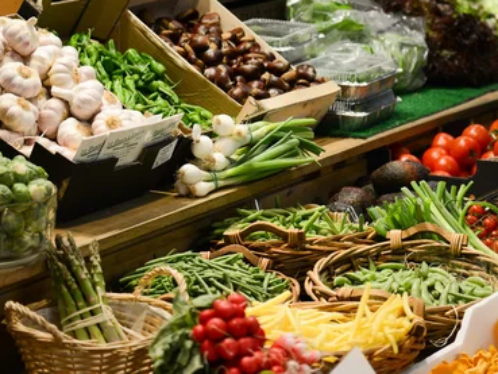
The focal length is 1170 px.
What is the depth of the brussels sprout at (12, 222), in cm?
326.4
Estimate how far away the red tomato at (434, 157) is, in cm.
530.1
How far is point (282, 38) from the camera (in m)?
5.387
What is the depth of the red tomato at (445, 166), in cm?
524.2
